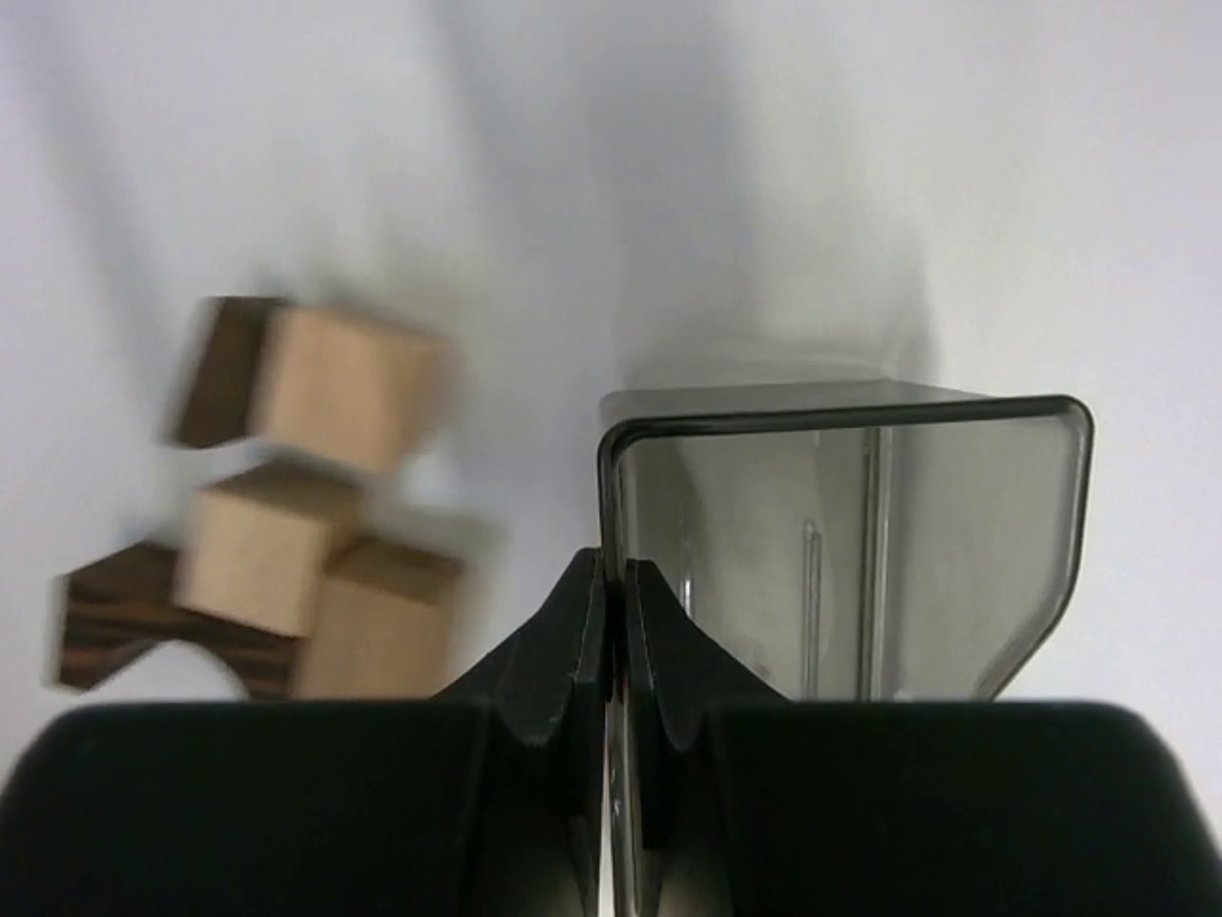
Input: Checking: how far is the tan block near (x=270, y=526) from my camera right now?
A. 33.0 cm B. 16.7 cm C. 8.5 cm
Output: B
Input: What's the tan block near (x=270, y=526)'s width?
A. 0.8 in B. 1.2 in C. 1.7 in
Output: B
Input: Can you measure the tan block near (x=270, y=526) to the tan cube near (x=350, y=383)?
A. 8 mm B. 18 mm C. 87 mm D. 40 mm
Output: D
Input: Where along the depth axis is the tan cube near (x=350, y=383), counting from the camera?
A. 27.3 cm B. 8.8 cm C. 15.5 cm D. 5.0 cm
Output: C
